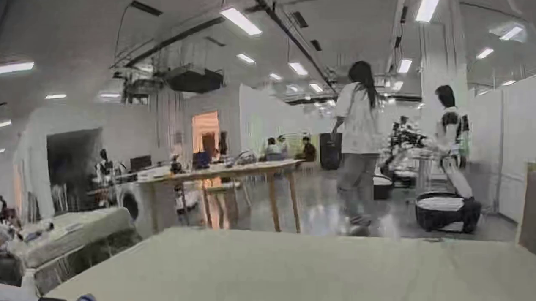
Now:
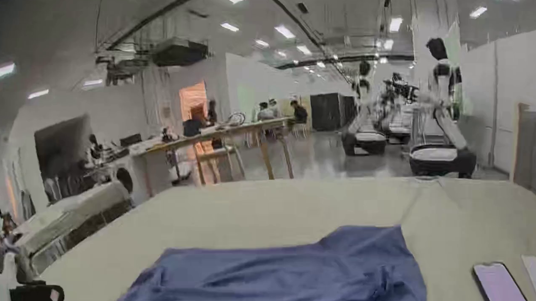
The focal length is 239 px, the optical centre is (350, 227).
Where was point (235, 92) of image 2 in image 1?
[246, 124]
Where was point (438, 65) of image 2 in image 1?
[446, 113]
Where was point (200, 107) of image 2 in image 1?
[211, 135]
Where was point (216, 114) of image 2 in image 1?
[226, 145]
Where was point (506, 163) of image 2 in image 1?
[512, 214]
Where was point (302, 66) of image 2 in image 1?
[312, 103]
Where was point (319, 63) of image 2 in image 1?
[329, 100]
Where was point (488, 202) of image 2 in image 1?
[493, 272]
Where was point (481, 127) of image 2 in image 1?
[487, 174]
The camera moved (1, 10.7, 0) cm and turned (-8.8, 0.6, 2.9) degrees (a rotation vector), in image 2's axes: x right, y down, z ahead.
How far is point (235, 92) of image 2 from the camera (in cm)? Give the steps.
In image 1: (246, 124)
Lens distortion: too large to triangulate
Depth ≈ 593.3 cm
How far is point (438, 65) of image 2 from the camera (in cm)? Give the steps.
In image 1: (446, 113)
Lens distortion: too large to triangulate
Depth ≈ 187.8 cm
